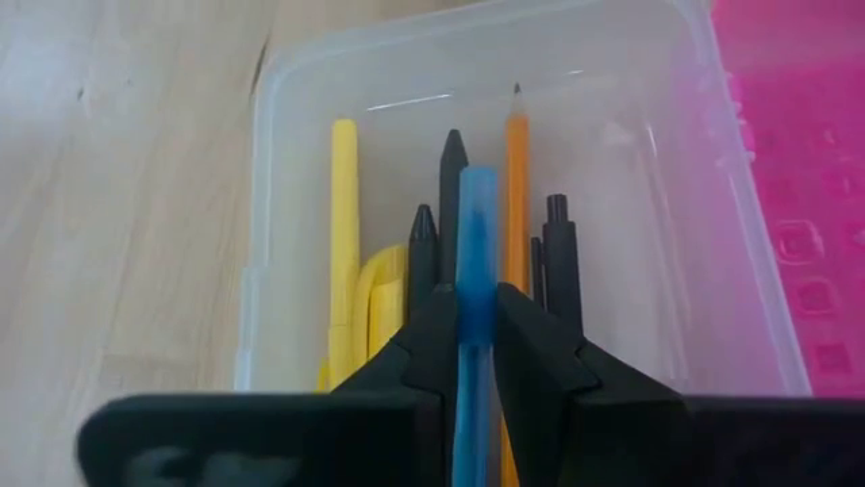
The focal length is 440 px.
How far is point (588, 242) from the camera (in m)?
0.14
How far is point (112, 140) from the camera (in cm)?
18.9
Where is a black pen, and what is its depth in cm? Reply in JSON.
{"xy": [560, 229], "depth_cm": 14.2}
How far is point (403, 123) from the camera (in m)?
0.17
